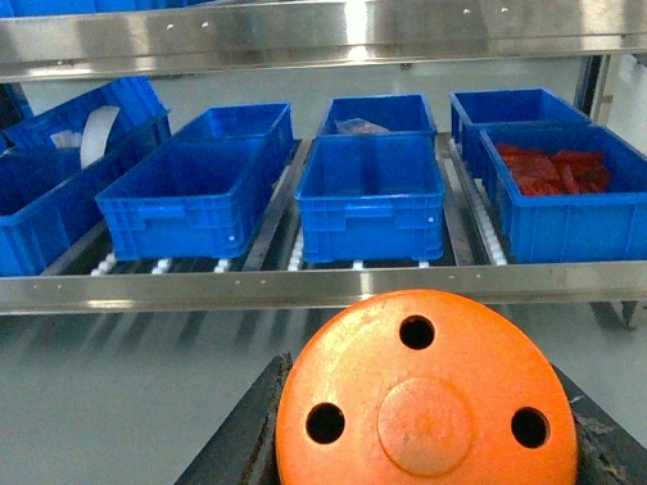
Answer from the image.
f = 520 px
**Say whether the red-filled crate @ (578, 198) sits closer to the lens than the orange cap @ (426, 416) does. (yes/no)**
no

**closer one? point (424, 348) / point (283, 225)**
point (424, 348)

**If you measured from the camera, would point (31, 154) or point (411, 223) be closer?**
point (411, 223)

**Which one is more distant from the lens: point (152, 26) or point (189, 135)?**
point (189, 135)

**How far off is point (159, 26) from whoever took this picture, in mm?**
around 834 millimetres

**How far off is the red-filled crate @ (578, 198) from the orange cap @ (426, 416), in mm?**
around 1079 millimetres

